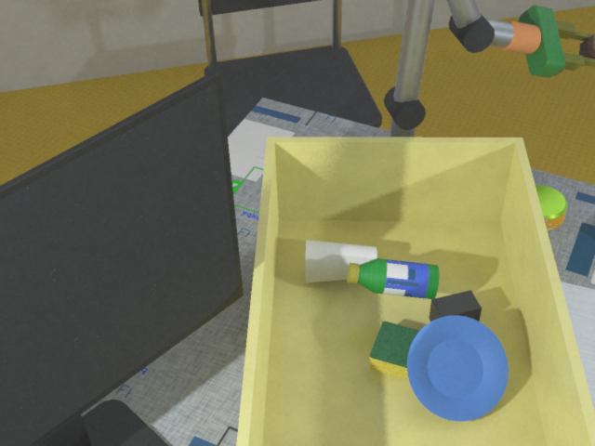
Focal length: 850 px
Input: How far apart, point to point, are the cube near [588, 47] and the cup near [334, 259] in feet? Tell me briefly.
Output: Around 2.0 feet.
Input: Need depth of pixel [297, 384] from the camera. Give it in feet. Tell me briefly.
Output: Roughly 3.9 feet from the viewpoint.
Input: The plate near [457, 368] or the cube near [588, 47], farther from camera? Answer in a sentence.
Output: It's the cube.
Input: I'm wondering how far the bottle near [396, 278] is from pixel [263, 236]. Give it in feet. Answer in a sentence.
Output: That's roughly 0.7 feet.
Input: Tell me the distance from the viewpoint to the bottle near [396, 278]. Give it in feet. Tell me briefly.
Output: Maybe 4.0 feet.
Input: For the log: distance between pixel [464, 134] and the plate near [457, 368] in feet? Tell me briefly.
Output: 6.4 feet or so.
